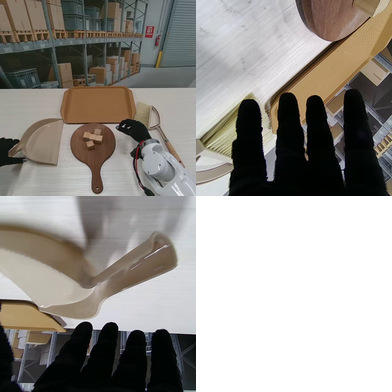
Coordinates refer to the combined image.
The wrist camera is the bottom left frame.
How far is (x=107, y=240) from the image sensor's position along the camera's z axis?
17.7 centimetres

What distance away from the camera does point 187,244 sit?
16.7cm

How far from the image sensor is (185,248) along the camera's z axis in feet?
0.567

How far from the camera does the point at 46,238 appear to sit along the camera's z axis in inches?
7.32

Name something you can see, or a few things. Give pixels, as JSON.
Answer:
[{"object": "dustpan", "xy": [50, 274]}]

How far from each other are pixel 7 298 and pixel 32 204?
1.007ft

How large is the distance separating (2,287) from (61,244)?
21.4cm

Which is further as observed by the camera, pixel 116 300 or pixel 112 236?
pixel 116 300

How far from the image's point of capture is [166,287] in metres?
0.253

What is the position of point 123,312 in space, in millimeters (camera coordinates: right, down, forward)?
(69, 50, 388)

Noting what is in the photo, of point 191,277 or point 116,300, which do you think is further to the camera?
point 116,300

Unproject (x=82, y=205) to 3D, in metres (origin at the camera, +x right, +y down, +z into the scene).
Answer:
(-0.015, -0.083, 0.143)

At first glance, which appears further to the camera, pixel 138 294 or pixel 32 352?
pixel 32 352

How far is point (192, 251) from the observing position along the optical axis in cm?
17.5

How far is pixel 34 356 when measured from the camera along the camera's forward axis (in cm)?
71.4

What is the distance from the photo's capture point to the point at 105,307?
0.362 metres

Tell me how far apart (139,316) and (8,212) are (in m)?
0.347

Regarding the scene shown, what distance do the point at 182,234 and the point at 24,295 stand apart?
1.103 ft
